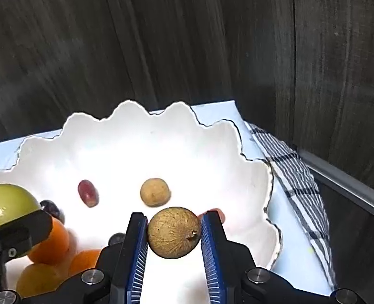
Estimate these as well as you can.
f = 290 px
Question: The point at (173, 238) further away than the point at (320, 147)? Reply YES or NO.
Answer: NO

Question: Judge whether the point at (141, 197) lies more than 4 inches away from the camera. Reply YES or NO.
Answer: YES

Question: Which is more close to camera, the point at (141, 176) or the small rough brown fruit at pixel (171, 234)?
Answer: small rough brown fruit at pixel (171, 234)

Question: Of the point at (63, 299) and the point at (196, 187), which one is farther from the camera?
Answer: point at (196, 187)

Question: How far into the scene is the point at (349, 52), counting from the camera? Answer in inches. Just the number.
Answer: 9.7

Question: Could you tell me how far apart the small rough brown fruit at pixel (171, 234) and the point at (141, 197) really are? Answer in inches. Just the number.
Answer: 6.7

